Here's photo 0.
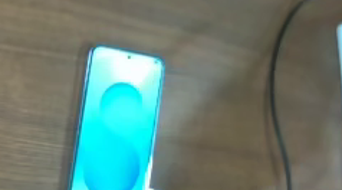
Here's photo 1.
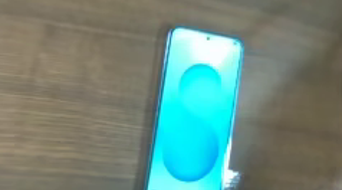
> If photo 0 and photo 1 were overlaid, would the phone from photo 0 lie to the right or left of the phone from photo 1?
left
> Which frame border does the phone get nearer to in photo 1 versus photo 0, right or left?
right
